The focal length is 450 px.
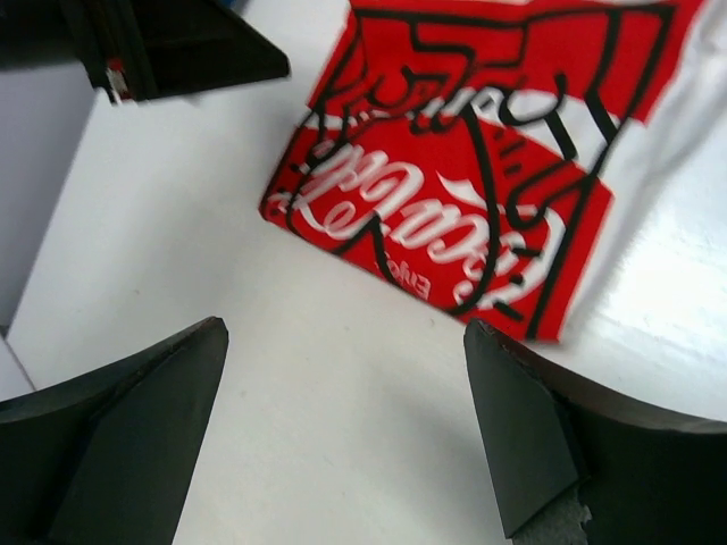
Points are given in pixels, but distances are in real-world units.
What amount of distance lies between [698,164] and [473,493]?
0.231 metres

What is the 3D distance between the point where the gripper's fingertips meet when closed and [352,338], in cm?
19.1

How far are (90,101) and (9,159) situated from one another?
13.4 centimetres

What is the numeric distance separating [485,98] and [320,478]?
29.1 cm

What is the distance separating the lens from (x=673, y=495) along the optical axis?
5.5 centimetres

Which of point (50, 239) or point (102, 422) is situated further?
point (50, 239)

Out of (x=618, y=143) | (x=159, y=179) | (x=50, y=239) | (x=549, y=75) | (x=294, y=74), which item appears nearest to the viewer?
(x=618, y=143)

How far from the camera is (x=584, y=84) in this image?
237 mm

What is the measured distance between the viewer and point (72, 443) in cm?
7.1

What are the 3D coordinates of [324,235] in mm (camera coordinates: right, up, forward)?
(-28, 31, 321)

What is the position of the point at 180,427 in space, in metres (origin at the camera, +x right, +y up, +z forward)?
(-0.047, -0.038, 0.113)

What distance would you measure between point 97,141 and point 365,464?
0.548 m

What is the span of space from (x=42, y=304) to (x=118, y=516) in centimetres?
65.3

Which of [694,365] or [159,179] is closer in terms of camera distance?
[694,365]

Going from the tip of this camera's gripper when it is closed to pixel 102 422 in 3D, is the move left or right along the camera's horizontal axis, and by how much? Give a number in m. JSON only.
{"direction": "left", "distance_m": 0.041}

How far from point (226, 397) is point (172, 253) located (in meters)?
0.171

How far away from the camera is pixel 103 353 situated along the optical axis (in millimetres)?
508

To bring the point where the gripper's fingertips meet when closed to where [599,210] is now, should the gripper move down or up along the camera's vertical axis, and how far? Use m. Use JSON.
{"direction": "up", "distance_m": 0.051}

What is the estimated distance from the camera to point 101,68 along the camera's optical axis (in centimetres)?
21.5

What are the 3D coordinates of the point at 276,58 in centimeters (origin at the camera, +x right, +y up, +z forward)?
(-4.8, 12.2, 24.3)

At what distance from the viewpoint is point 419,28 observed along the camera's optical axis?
0.311m

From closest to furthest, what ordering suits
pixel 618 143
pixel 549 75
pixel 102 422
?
pixel 102 422, pixel 618 143, pixel 549 75

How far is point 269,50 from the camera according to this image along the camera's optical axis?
0.788 feet

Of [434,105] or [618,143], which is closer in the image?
[618,143]

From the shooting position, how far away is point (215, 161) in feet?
1.478

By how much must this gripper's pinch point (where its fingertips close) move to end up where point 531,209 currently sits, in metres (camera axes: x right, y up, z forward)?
(0.098, 0.055, 0.094)

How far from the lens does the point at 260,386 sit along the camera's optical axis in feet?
1.242
